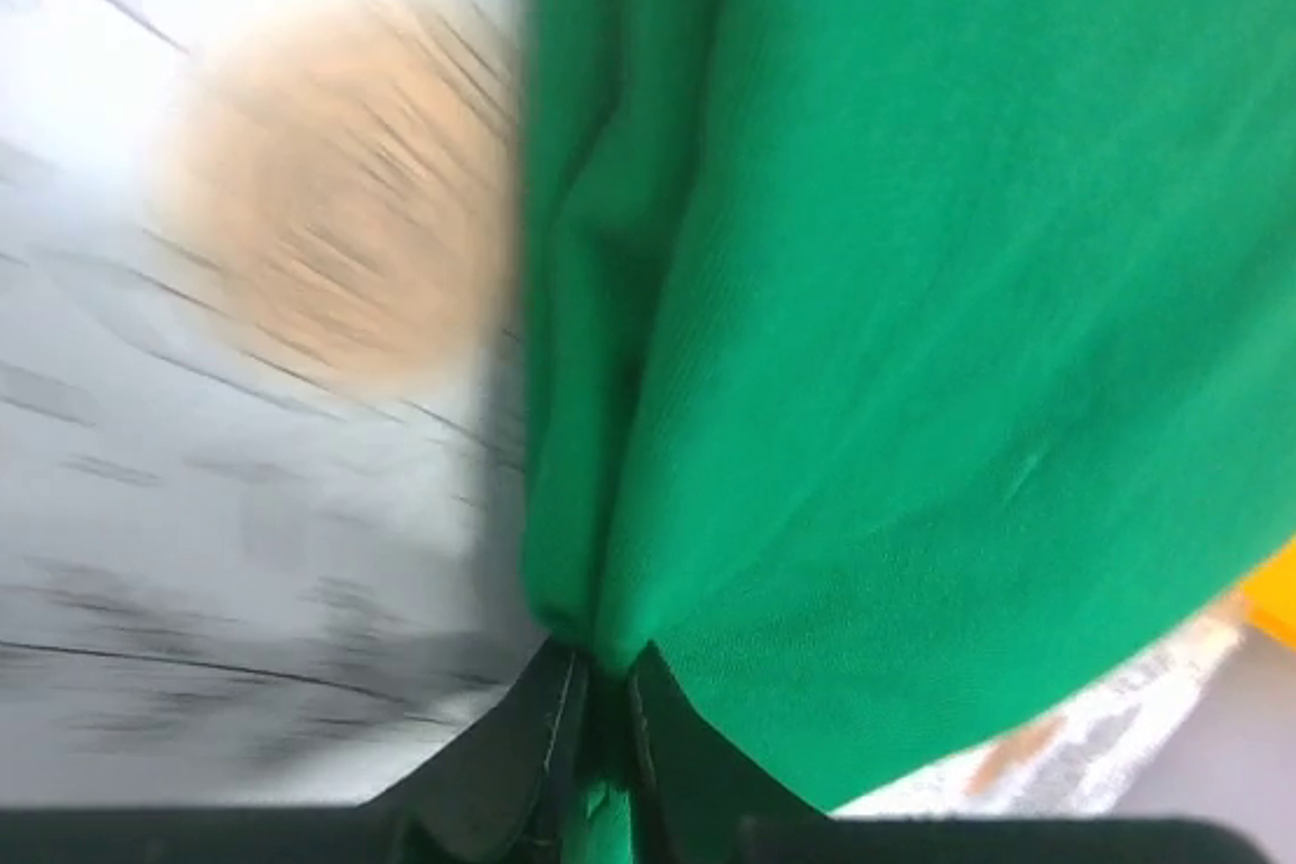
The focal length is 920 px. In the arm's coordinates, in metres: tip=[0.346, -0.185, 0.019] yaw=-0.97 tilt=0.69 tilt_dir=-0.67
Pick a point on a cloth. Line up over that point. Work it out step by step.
Cloth: at (951, 300)
Where the gripper would land: (577, 630)
Error right in the image ~ 0.069 m
Error up in the image ~ 0.045 m
Image right, in the arm's axes = (cos(yaw), sin(yaw)) = (cos(-0.97), sin(-0.97)) = (0.565, -0.825)
Image up, in the arm's axes = (-sin(yaw), cos(yaw)) = (0.825, 0.565)
Move = error right * image right + error up * image up = 0.069 * (0.565, -0.825) + 0.045 * (0.825, 0.565) = (0.076, -0.032) m
Target = tip + move = (0.346, -0.185) + (0.076, -0.032) = (0.422, -0.217) m
Length of the move = sqrt(0.076**2 + (-0.032)**2) = 0.082 m
Lined up before moving (within 0.02 m)? 0.082 >= 0.02, so no
